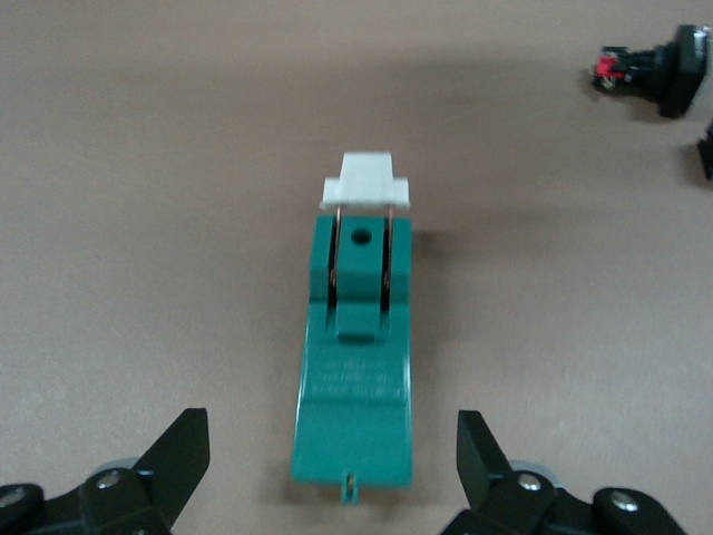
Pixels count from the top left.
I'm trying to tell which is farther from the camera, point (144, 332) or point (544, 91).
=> point (544, 91)
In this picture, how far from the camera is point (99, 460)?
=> 17.9 centimeters
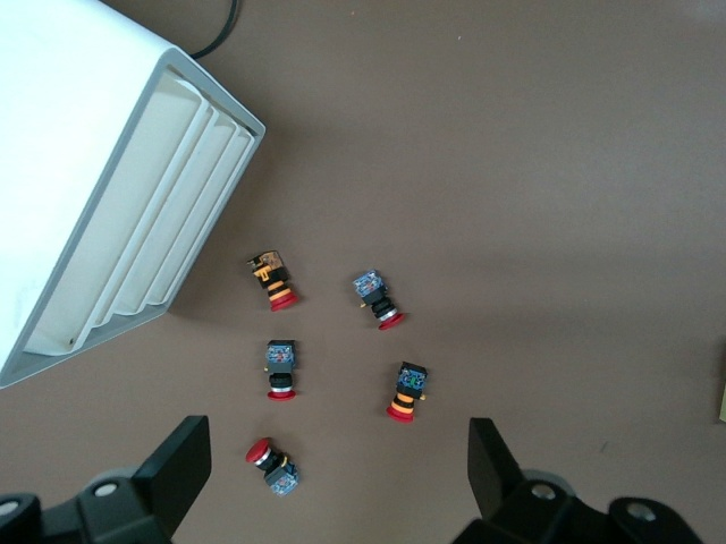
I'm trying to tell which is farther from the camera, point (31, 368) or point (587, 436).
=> point (587, 436)
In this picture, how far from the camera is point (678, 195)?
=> 58.9 centimeters
